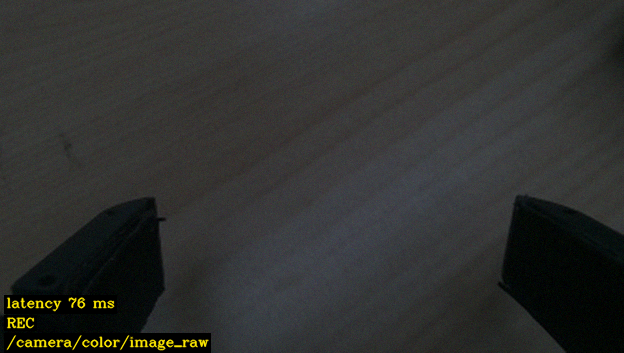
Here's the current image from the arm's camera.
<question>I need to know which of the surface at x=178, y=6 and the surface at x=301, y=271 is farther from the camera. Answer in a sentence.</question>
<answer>Comparing the surface at x=301, y=271 and the surface at x=178, y=6, the more distant object is the surface at x=178, y=6.</answer>
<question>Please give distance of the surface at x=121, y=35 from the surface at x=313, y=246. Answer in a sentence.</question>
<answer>Measured in 3D, the distance from the surface at x=121, y=35 to the surface at x=313, y=246 is 109 mm.</answer>
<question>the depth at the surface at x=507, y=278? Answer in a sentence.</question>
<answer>The surface at x=507, y=278 is at a depth of 110 mm.</answer>
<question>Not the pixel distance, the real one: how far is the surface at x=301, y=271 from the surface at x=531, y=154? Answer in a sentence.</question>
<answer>The segment joining the surface at x=301, y=271 and the surface at x=531, y=154 has a length of 82 mm.</answer>
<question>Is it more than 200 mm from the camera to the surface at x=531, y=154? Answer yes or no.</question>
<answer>No.</answer>
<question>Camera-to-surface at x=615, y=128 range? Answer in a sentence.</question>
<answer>The surface at x=615, y=128 sits 134 mm from the camera.</answer>
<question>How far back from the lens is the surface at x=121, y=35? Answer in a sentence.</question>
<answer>The surface at x=121, y=35 appears at a camera distance of 149 mm.</answer>
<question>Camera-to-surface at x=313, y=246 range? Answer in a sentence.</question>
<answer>The surface at x=313, y=246 lies at roughly 114 mm from the camera.</answer>
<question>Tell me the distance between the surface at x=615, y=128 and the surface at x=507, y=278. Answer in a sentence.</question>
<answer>The vector from the surface at x=615, y=128 to the surface at x=507, y=278 has a length of 67 mm.</answer>
